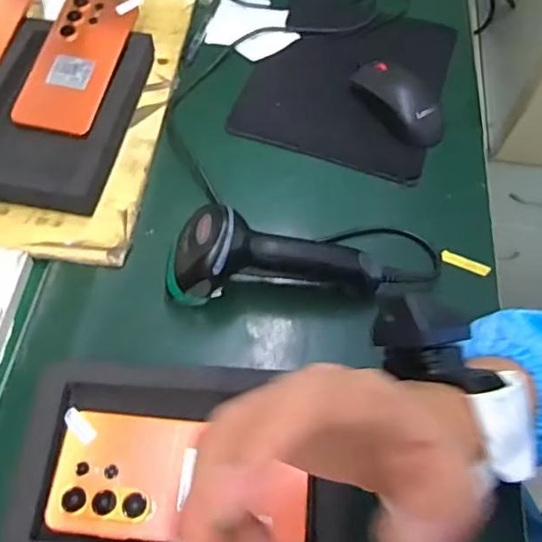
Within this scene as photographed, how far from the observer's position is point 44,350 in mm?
433

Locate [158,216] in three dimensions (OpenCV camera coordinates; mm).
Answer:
(-103, -50, 510)

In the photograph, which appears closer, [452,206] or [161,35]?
[452,206]

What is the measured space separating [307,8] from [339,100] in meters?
0.14

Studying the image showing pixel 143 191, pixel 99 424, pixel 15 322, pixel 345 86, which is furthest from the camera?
pixel 345 86

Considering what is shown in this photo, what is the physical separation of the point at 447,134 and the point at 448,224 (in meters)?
0.11

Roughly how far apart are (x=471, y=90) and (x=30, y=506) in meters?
0.58

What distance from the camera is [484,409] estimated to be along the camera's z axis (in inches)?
10.93

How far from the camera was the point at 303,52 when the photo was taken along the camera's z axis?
0.63 meters

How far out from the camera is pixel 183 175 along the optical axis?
1.739ft

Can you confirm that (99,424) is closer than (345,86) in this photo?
Yes

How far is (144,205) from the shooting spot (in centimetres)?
51.1

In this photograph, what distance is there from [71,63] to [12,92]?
64 millimetres

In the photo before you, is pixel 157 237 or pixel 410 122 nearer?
pixel 157 237

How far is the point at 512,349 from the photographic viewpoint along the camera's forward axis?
34.9 centimetres

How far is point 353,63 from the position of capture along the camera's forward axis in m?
0.62

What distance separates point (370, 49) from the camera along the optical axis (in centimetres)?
63.2

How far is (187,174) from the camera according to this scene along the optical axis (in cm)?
53.1

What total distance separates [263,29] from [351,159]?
20.7cm

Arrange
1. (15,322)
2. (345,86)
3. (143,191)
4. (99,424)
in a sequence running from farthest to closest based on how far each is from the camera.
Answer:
1. (345,86)
2. (143,191)
3. (15,322)
4. (99,424)

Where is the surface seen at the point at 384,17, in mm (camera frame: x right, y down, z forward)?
(136, -304, 670)

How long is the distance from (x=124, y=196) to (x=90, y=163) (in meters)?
0.04

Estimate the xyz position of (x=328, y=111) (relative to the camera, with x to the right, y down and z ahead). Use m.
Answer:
(0.060, -0.169, 0.590)
